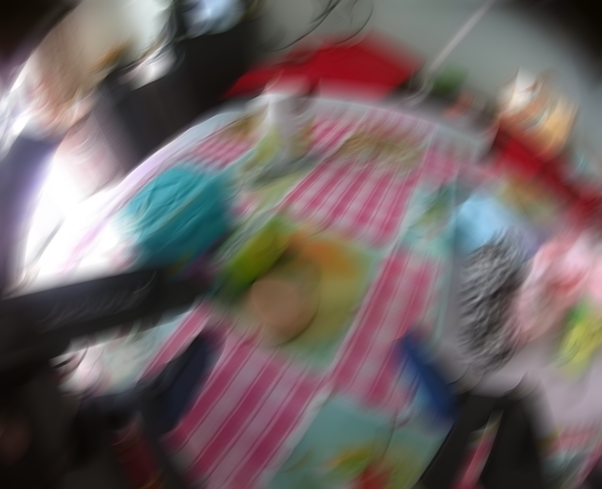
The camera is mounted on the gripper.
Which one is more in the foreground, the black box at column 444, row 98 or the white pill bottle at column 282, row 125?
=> The white pill bottle.
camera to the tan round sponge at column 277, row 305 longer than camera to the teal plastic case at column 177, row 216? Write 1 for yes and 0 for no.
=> 1
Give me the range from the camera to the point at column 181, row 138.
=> 395 millimeters.
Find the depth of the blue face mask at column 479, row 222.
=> 156 millimeters.
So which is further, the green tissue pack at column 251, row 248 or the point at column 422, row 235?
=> The point at column 422, row 235.
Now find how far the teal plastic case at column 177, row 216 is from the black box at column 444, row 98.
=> 492 millimeters.
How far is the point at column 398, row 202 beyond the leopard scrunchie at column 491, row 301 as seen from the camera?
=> 109 millimeters.
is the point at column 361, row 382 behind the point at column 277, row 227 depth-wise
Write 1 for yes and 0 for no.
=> 0
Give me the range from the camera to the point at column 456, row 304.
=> 154 millimeters.
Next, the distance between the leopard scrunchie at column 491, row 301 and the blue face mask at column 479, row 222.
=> 77 millimeters.
